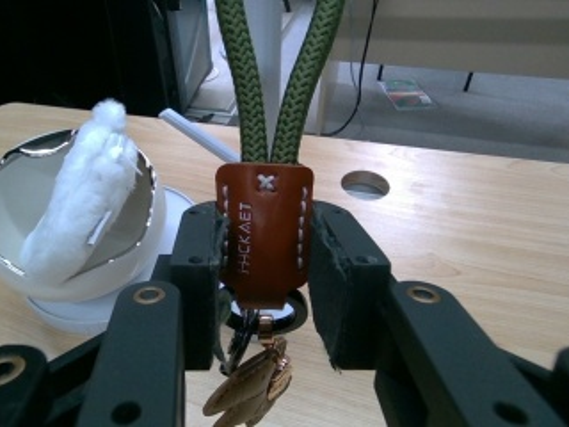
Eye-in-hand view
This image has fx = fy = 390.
| grip width for the brown leather tag | 0.018 meters |
| the brown leather tag span | 0.032 meters |
| distance from camera to the white glossy bowl at (15, 187) | 0.308 meters |
| the brown leather tag camera distance | 0.081 meters |
